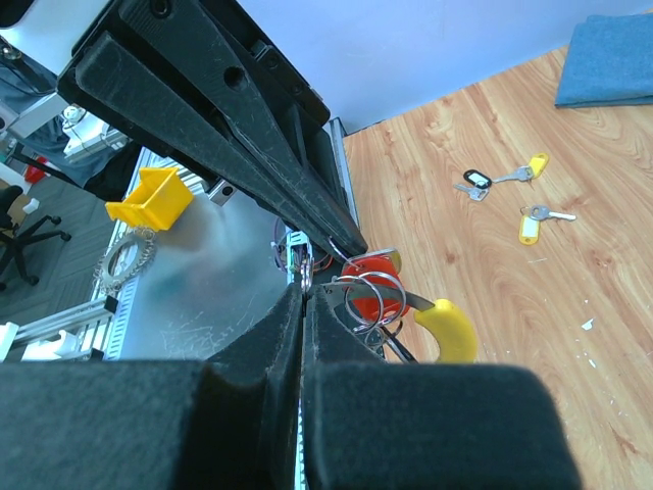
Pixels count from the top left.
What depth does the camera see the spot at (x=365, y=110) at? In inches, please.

It's about 32.3 in away.

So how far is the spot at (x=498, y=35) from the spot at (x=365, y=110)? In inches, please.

I get 10.8 in.

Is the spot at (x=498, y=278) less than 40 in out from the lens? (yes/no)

Yes.

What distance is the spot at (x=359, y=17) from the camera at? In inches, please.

Estimated at 26.7 in.

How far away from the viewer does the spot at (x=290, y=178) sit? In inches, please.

Maybe 5.9 in.

